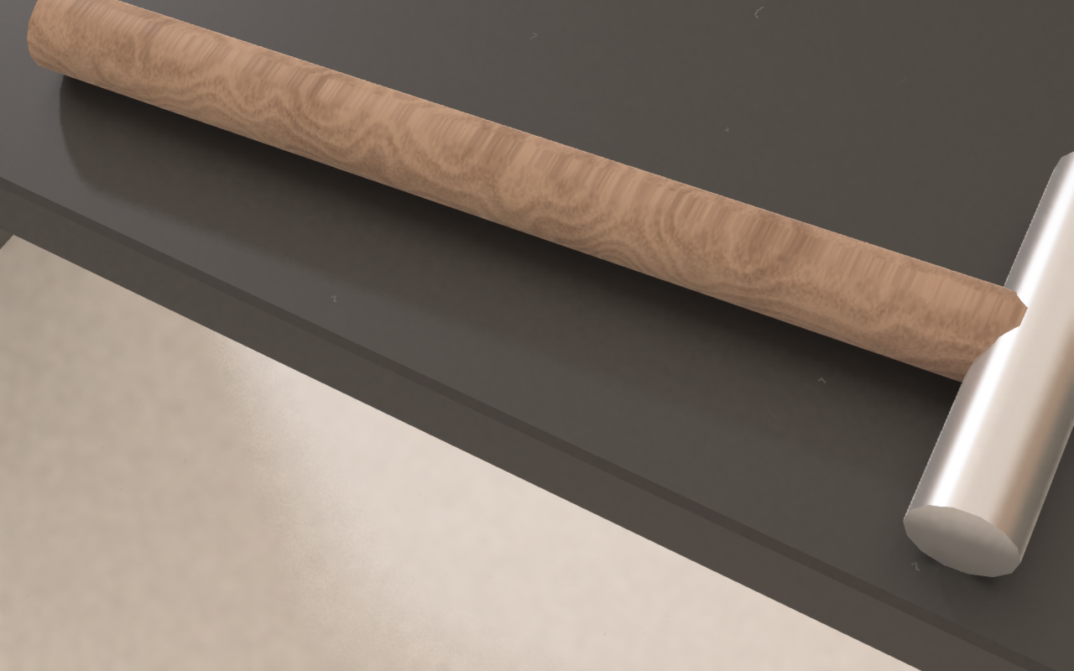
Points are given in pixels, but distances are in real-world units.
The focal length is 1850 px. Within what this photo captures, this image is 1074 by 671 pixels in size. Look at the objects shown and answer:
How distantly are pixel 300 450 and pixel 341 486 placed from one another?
4.9 cm

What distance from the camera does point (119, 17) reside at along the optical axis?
50.8cm

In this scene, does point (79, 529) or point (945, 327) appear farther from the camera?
point (79, 529)

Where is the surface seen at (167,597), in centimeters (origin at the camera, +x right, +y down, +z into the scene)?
(-28.0, 19.8, 139.6)

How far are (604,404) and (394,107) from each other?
0.097 metres

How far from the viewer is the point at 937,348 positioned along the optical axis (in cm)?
43.3

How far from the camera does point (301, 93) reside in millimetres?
487

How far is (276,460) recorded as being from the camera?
4.784 ft

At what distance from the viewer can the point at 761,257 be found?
44.6 centimetres

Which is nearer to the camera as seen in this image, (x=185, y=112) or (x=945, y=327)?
(x=945, y=327)

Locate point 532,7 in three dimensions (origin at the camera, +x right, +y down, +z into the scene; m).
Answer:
(-0.001, -0.095, 0.533)

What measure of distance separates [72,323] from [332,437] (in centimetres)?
26.0

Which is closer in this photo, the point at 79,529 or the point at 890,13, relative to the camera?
the point at 890,13

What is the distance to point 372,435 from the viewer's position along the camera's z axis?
146.4 cm

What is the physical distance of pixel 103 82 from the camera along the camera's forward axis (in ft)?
1.682

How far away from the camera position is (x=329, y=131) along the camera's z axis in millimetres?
484

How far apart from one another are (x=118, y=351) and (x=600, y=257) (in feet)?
3.684
